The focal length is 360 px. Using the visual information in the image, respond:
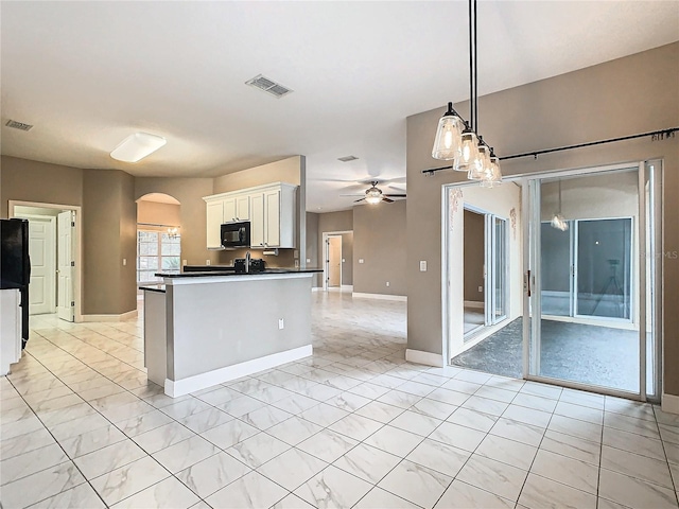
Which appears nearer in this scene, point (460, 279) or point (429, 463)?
point (429, 463)

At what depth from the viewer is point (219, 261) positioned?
7.12m

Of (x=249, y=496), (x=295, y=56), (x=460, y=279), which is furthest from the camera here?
(x=460, y=279)

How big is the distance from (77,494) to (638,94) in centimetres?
465

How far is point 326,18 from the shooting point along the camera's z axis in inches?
95.3

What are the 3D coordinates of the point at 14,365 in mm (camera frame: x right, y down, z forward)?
(-3676, 1253, 4039)

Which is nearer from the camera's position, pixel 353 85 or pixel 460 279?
pixel 353 85

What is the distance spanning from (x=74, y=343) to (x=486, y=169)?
5.72 m

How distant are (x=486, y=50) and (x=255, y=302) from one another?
313 centimetres

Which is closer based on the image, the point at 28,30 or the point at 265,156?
the point at 28,30

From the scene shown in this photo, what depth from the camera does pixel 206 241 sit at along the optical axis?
715cm

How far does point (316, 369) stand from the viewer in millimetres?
3857

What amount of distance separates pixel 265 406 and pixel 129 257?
18.1ft

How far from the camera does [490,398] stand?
121 inches

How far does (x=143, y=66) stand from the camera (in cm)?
301

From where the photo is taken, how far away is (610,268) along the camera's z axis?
3389mm

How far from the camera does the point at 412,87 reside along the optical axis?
134 inches

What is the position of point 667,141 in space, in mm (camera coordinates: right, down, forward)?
(2566, -883, 2793)

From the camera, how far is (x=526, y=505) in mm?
1739

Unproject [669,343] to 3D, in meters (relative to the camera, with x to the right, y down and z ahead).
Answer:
(2.59, 0.70, 2.80)

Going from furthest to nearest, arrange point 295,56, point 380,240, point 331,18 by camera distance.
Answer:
1. point 380,240
2. point 295,56
3. point 331,18

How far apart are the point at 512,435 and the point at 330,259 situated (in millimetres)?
11445

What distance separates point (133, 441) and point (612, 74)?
4.60 m
